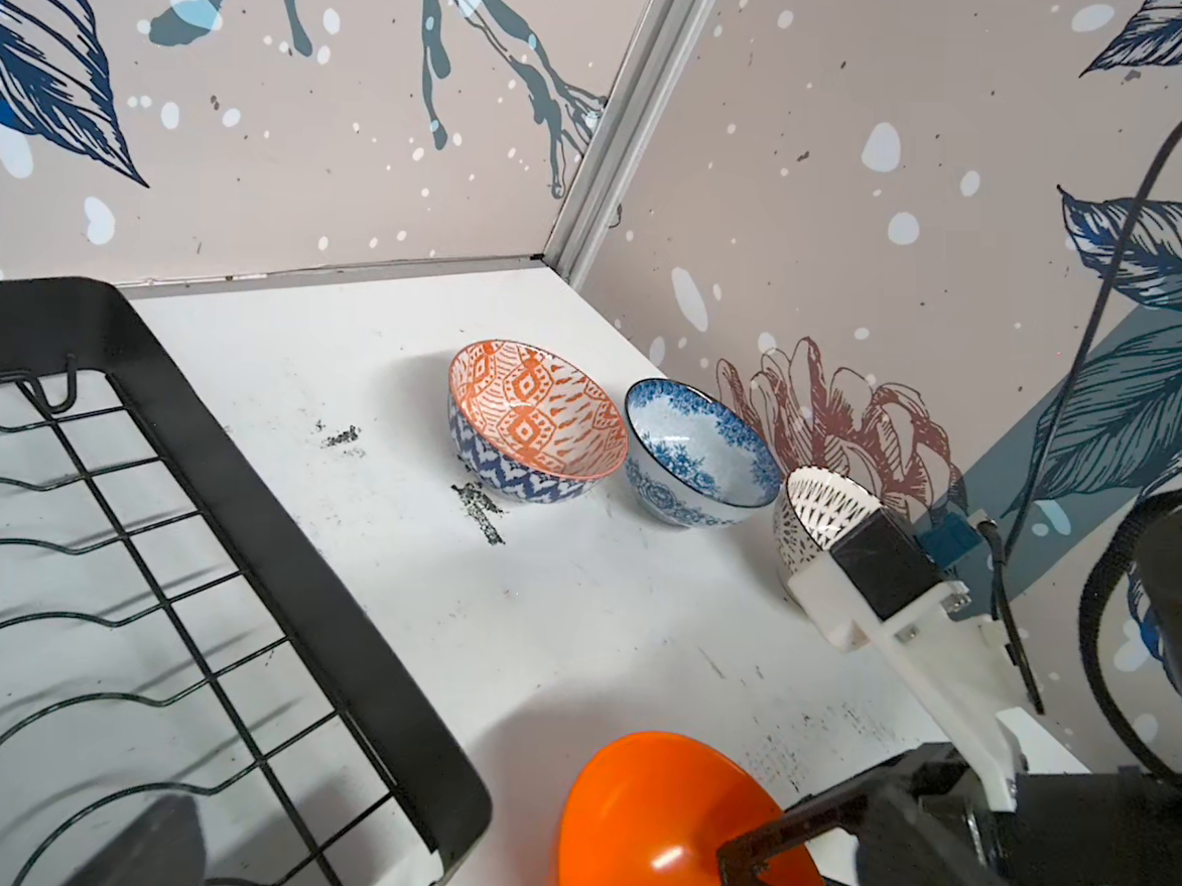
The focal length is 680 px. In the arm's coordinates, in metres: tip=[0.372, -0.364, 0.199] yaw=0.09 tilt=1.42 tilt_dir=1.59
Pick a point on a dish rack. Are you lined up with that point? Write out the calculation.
Dish rack: at (283, 565)
Spot straight below the gripper: below the image
Offset right in the image ≈ -0.047 m
Offset up in the image ≈ 0.145 m
Image right, in the arm's axes = (cos(yaw), sin(yaw)) = (cos(0.09), sin(0.09)) = (0.996, 0.090)
Image up, in the arm's axes = (-sin(yaw), cos(yaw)) = (-0.090, 0.996)
Move = offset right * image right + offset up * image up = -0.047 * (0.996, 0.090) + 0.145 * (-0.090, 0.996) = (-0.060, 0.140) m
New position = tip + move = (0.372, -0.364) + (-0.060, 0.140) = (0.312, -0.224) m
Distance to move = sqrt((-0.060)^2 + 0.140^2) = 0.152 m
Lined up (within 0.02 m)? 0.152 >= 0.02, so no
